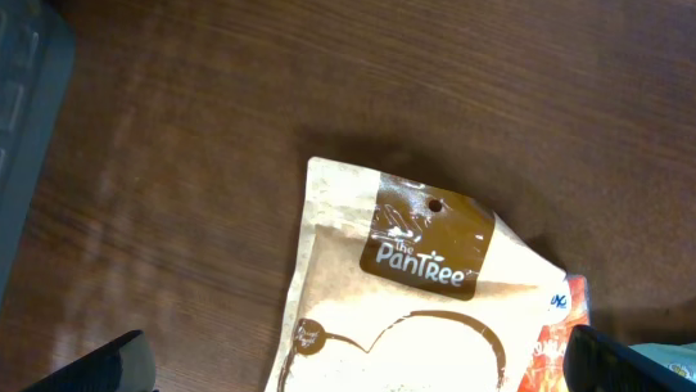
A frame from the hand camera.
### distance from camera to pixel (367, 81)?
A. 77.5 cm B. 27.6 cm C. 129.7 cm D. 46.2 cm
B. 27.6 cm

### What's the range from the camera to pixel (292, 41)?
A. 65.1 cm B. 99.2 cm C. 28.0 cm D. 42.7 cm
C. 28.0 cm

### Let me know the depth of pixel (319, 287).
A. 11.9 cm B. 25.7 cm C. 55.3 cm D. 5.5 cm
B. 25.7 cm

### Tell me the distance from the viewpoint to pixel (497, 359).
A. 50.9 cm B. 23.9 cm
B. 23.9 cm

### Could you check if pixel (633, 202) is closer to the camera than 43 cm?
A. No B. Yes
B. Yes

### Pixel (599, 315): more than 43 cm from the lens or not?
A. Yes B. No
B. No

